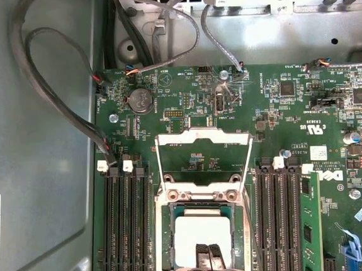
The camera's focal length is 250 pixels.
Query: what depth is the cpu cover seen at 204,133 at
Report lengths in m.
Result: 0.154 m
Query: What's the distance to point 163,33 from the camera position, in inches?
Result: 9.2 in
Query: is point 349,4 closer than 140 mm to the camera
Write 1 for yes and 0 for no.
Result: 0
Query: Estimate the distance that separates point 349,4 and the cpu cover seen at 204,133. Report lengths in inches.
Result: 7.6 in
